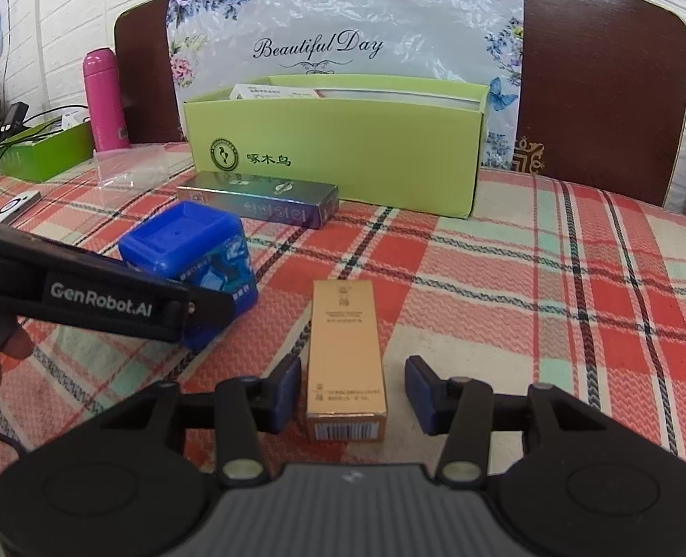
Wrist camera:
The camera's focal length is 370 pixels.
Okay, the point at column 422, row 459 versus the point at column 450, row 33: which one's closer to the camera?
The point at column 422, row 459.
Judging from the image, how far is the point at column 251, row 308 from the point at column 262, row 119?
0.171 meters.
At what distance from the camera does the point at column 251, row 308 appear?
0.206 meters.
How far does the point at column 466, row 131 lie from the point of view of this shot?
0.232 meters.
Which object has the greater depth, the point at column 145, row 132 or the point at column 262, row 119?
The point at column 145, row 132.
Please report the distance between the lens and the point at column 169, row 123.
0.518 meters.
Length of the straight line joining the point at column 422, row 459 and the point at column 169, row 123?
0.590 meters.
